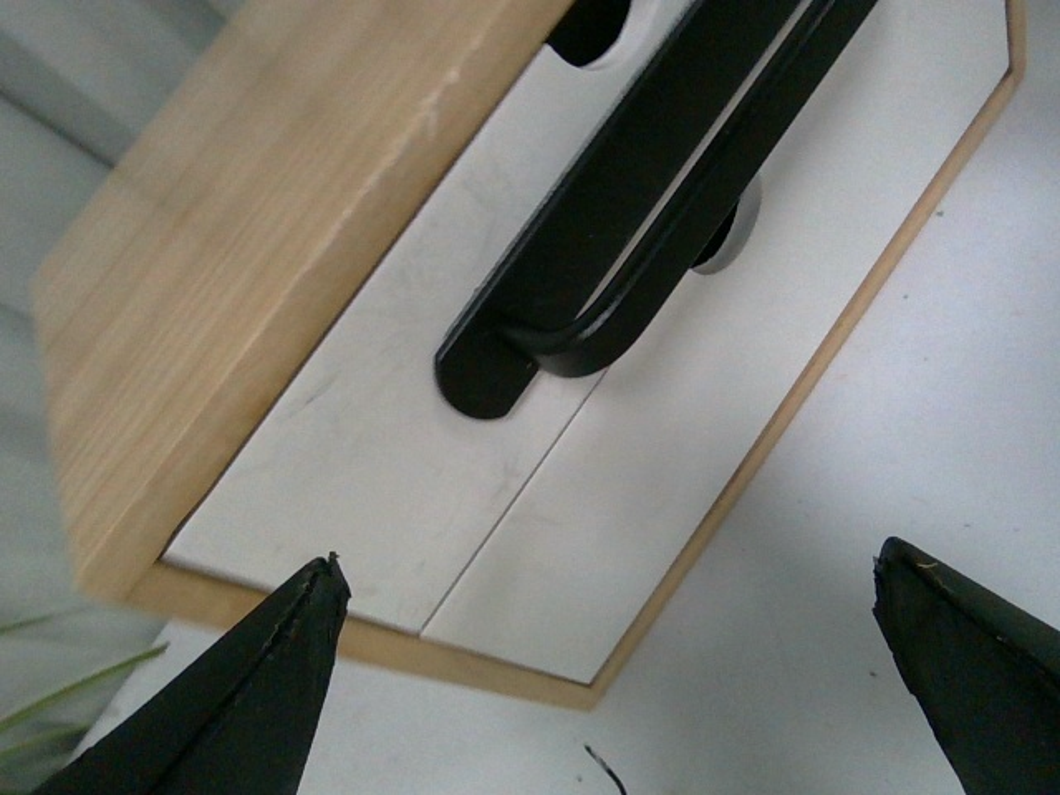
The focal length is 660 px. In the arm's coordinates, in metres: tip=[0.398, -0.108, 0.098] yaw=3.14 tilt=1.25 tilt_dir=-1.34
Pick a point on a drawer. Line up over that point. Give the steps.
Drawer: pixel (383, 446)
Where the gripper would land: (848, 739)
Gap right in the picture: about -0.057 m
Gap up in the picture: about 0.043 m
Picture right, in the arm's axes = (cos(yaw), sin(yaw)) = (cos(3.14), sin(3.14)) = (-1.000, 0.002)
Picture up, in the arm's axes = (-sin(yaw), cos(yaw)) = (-0.002, -1.000)
Move = gap right * picture right + gap up * picture up = -0.057 * (-1.000, 0.002) + 0.043 * (-0.002, -1.000) = (0.057, -0.043) m
New position = tip + move = (0.398, -0.108) + (0.057, -0.043) = (0.455, -0.151) m
Distance to move = sqrt(0.057^2 + (-0.043)^2) = 0.071 m
Already lined up (within 0.02 m)? 0.071 >= 0.02, so no
